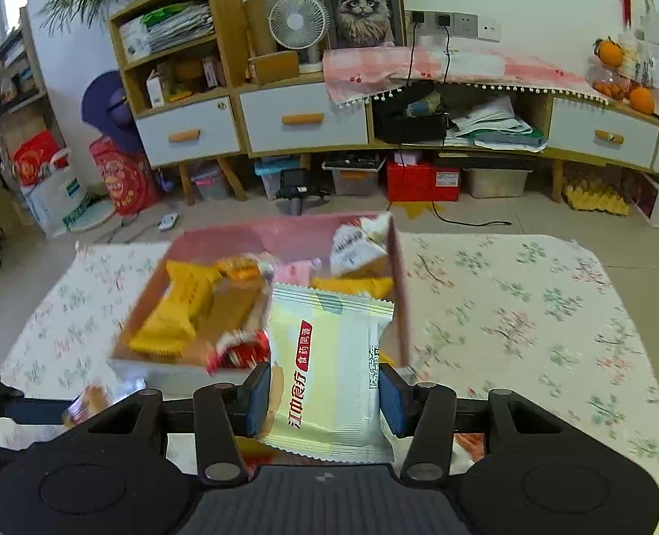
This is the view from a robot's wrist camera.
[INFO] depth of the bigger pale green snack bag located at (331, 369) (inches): 5
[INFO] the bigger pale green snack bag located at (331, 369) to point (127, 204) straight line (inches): 56
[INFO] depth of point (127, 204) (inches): 49
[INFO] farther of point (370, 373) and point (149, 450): point (370, 373)
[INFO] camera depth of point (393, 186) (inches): 40
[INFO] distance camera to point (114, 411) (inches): 3
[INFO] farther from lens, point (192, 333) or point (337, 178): point (337, 178)
